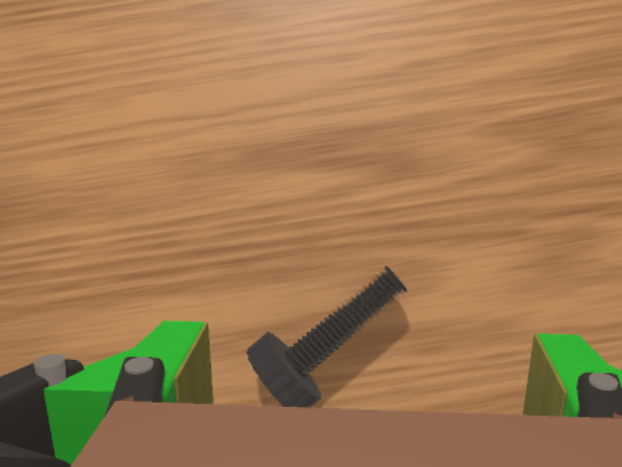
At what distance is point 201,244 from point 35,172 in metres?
0.067

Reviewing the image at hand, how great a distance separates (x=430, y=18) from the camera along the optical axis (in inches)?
8.80

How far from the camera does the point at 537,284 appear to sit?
8.38 inches

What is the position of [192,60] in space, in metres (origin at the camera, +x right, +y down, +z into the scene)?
(-0.044, -0.065, 0.229)

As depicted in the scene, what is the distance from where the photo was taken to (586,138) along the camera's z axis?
0.707 ft

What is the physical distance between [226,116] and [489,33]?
0.344 ft

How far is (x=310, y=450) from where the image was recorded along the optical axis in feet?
0.200

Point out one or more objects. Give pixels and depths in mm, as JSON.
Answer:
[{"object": "bolt", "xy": [317, 345], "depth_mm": 198}]

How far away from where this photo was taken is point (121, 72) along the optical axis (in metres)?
0.231

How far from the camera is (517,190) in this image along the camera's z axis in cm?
21.6

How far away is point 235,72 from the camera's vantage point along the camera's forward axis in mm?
227

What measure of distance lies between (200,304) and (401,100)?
0.349 feet

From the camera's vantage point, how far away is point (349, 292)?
218 millimetres

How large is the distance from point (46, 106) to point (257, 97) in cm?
7.9

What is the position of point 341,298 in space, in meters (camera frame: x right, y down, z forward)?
(0.011, 0.024, 0.218)
